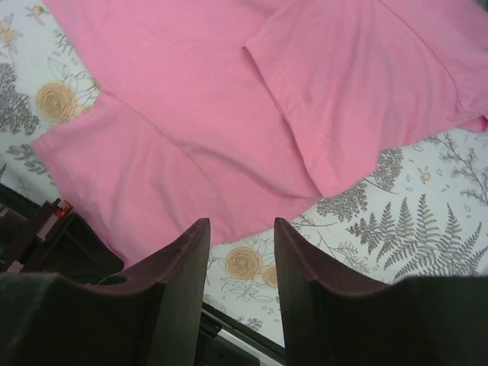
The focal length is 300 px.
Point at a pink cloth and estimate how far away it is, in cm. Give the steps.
Position in the image: (239, 112)
Edge pixels: (49, 131), (440, 131)
Apparent size = 440 − 49 = 391 px
Actual size ≈ 40.4 cm
Distance = focal length × actual size ÷ apparent size = 300 × 40.4 ÷ 391 = 31.0 cm
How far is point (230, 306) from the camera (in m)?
0.344
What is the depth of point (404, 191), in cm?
31.7
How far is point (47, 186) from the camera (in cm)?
32.2
